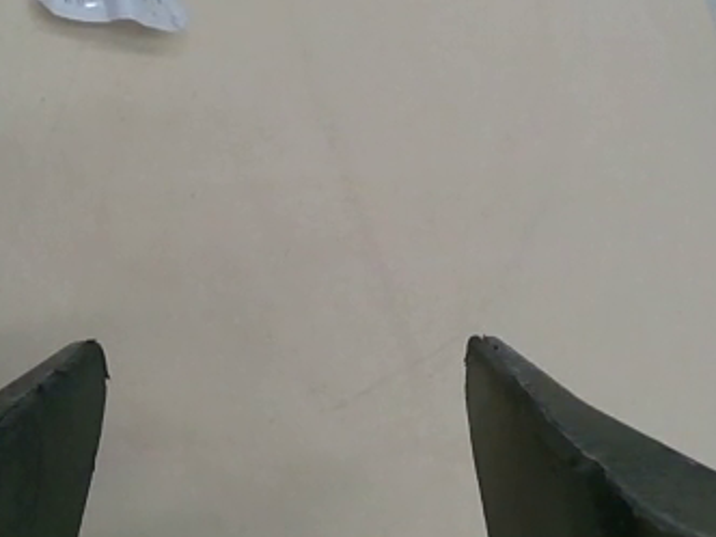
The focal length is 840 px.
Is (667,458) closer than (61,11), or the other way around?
(667,458)

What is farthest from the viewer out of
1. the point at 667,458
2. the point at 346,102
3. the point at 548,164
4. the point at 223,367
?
the point at 548,164

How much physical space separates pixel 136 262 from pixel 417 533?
0.124 metres

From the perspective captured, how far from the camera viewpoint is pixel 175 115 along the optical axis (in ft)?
0.874

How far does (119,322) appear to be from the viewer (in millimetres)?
237

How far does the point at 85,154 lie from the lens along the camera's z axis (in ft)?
0.803

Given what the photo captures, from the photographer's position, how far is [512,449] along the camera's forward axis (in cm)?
11.8

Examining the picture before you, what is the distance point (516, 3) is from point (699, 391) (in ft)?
0.645

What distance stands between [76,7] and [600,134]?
250 millimetres

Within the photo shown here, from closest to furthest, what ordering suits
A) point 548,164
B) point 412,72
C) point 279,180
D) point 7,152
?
point 7,152, point 279,180, point 412,72, point 548,164

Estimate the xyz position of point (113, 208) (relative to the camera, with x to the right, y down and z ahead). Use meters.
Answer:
(-0.072, -0.018, 0.245)

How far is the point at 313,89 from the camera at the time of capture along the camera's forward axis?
30.3 centimetres

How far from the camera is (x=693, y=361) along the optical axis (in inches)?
15.30

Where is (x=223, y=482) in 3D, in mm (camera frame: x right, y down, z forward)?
(-38, 60, 242)

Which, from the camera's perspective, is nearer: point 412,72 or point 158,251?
point 158,251

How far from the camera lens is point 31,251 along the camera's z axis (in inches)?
8.96

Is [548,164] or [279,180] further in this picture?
[548,164]

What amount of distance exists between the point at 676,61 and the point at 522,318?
21.7cm

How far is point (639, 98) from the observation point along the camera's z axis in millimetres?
428

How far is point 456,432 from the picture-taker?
0.974ft

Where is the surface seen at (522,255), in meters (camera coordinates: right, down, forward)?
(0.066, -0.006, 0.342)

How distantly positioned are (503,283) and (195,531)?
155 millimetres

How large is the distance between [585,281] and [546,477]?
0.271 m
